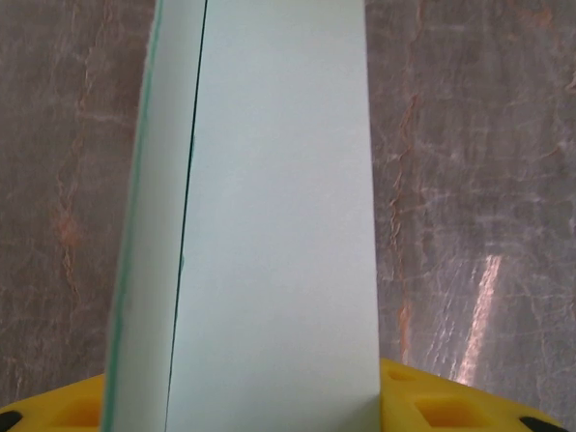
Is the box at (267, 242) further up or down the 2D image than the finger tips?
up
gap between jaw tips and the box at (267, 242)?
39 mm
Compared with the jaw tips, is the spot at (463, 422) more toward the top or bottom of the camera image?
bottom
